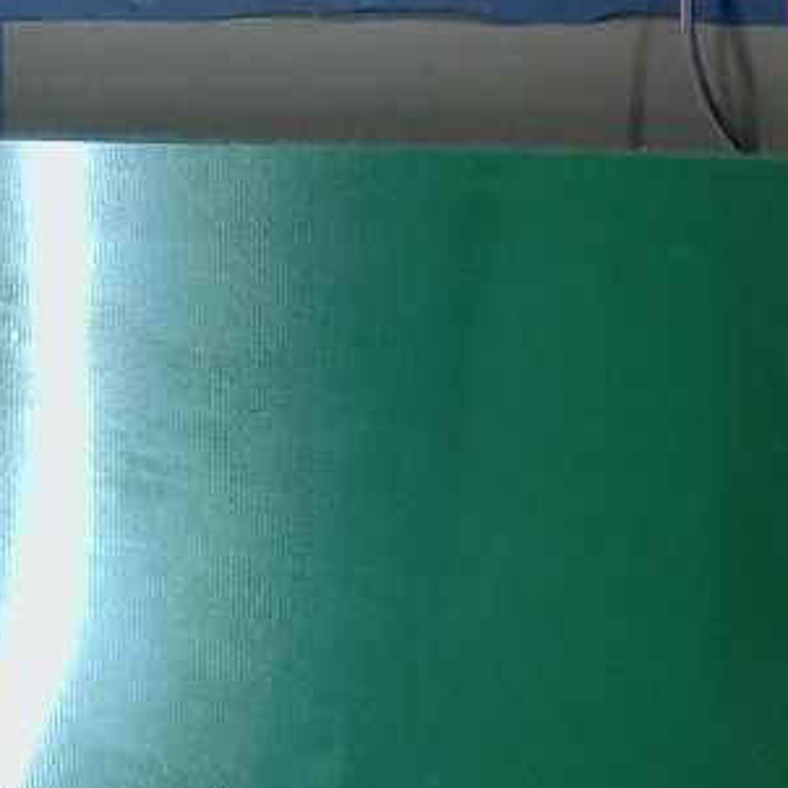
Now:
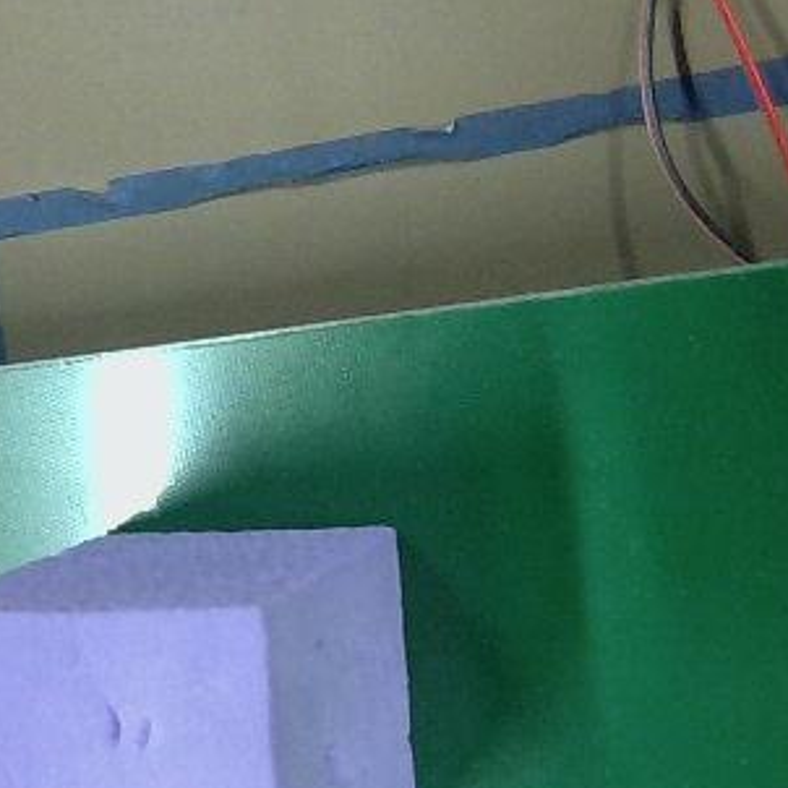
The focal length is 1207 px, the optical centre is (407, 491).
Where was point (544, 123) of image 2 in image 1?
[581, 0]
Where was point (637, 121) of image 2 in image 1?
[671, 14]
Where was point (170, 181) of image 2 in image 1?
out of view
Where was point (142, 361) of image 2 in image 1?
[158, 147]
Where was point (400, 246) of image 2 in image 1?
[419, 97]
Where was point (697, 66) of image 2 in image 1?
out of view
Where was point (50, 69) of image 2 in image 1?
out of view
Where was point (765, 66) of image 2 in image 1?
out of view
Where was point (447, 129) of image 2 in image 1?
out of view
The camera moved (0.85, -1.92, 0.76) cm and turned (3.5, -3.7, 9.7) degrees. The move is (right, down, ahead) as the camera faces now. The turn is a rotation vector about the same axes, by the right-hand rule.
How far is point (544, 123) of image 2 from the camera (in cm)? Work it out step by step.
Same point in image 1: (581, 0)
Lens distortion: small
Without the rotation = (581, 0) rotated by (-3.5, 3.7, -9.7) degrees = (578, 51)
Disparity in y = 51 - 123 = -72 px
Pixels from centre = 51 - 491 = -440 px
Depth = (focal length * move down - pixels from centre * move ahead) / disparity = (1207 * (-1.92) - (-440) * 0.76) / (-72) = (-2317.44 - (-334.4)) / (-72) = -1983.04 / (-72) = 27.5 cm
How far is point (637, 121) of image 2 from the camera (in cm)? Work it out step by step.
Same point in image 1: (671, 14)
Lens distortion: small
Without the rotation = (671, 14) rotated by (-3.5, 3.7, -9.7) degrees = (669, 48)
Disparity in y = 48 - 121 = -73 px
Pixels from centre = 48 - 491 = -443 px
Depth = (focal length * move down - pixels from centre * move ahead) / disparity = (1207 * (-1.92) - (-443) * 0.76) / (-73) = (-2317.44 - (-336.68)) / (-73) = -1980.76 / (-73) = 27.1 cm
